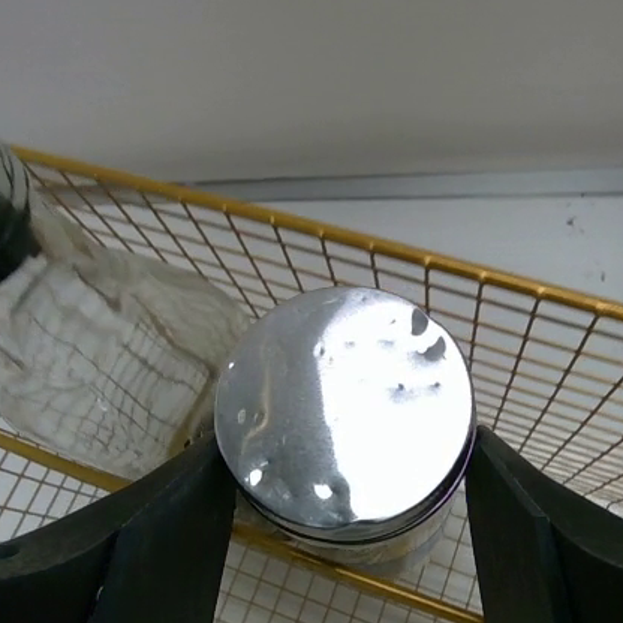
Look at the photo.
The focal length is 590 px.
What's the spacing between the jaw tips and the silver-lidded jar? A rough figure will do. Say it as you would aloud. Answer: one inch
